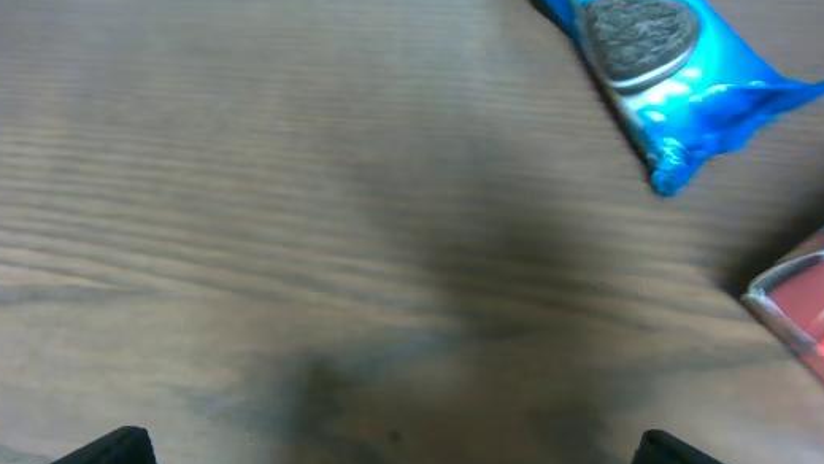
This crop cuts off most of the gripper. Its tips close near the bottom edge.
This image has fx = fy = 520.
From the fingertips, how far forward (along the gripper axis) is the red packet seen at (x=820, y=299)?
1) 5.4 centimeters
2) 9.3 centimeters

1)

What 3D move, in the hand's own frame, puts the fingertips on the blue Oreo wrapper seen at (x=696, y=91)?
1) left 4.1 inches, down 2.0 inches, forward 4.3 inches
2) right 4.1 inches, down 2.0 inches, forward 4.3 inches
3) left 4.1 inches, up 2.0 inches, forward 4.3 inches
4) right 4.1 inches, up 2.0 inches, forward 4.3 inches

4)

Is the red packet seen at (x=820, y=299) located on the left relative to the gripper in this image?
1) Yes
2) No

2)

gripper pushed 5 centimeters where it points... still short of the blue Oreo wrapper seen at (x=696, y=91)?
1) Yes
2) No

1)

